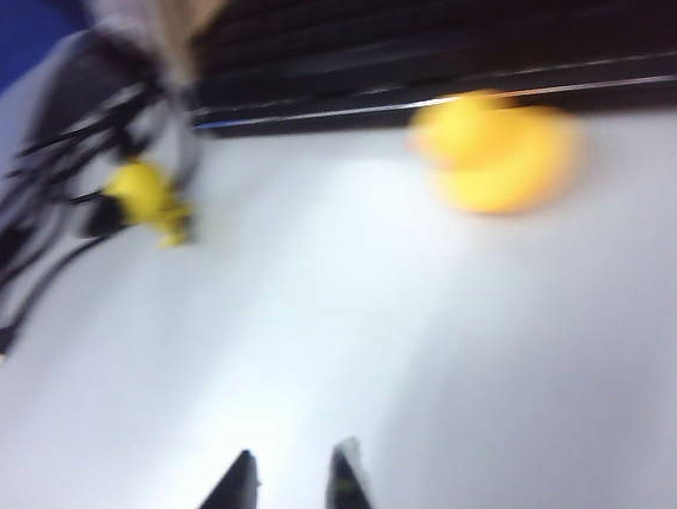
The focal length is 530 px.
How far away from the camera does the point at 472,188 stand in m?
0.204

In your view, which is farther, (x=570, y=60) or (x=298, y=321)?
(x=298, y=321)

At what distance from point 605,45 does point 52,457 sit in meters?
0.306

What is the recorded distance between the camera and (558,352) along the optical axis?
179 mm

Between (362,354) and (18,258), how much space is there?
11.29 inches

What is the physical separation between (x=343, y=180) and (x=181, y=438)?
141mm

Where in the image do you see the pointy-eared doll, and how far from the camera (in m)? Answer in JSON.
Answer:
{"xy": [148, 197], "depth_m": 0.278}

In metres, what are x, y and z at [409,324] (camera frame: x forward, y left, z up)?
(0.211, -0.028, -0.027)

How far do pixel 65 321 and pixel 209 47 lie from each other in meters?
0.186

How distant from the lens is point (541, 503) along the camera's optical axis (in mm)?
162

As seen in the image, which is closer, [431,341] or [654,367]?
[654,367]

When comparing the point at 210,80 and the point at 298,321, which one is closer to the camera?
the point at 298,321

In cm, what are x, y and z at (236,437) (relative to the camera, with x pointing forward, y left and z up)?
(22.4, 4.2, -7.6)

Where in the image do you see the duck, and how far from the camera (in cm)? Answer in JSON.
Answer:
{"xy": [494, 149], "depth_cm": 19.8}

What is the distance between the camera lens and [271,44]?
293mm

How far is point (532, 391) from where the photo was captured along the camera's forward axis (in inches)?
6.98

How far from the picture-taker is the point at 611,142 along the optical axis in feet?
0.676

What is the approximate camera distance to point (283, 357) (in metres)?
0.232

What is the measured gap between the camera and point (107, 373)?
28.1cm
